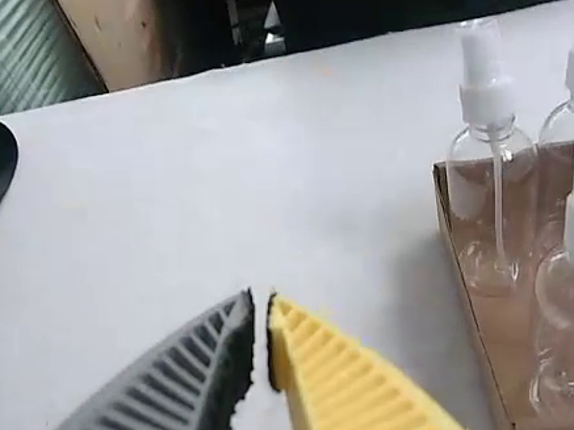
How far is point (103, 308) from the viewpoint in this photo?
0.377 meters

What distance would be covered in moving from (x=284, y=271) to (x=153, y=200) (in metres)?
0.131

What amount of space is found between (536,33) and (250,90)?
0.238m

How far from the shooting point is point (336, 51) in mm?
514

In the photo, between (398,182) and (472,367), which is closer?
(472,367)

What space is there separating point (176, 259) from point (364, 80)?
21.2 cm

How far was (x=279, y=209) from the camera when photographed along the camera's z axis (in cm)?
39.9

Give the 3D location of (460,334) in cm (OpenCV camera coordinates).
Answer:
(8.9, 6.1, 30.6)

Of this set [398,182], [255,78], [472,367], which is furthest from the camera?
[255,78]

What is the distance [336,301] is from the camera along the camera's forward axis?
338mm

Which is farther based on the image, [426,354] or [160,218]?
[160,218]

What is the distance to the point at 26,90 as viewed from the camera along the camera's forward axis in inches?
39.25

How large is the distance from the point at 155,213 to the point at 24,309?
103mm

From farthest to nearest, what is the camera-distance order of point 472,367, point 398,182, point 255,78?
point 255,78 → point 398,182 → point 472,367

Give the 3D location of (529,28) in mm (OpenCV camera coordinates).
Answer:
(197, -151, 472)

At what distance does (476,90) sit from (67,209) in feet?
1.060

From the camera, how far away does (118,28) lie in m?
1.251

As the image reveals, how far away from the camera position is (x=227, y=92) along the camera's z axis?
511 mm

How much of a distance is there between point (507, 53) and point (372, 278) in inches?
9.22

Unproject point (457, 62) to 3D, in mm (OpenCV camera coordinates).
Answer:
(136, -121, 464)

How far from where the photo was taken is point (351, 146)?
0.426 m

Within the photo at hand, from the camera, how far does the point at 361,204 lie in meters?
0.384

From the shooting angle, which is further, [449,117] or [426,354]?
[449,117]
